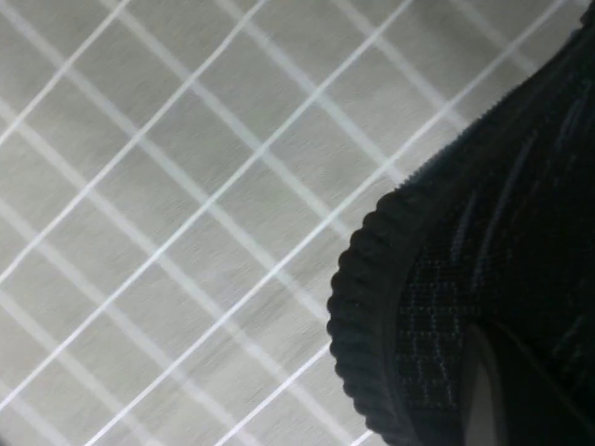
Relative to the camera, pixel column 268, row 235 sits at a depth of 288 mm.
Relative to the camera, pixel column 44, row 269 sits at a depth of 297 mm.
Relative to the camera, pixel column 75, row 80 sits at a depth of 288 mm.
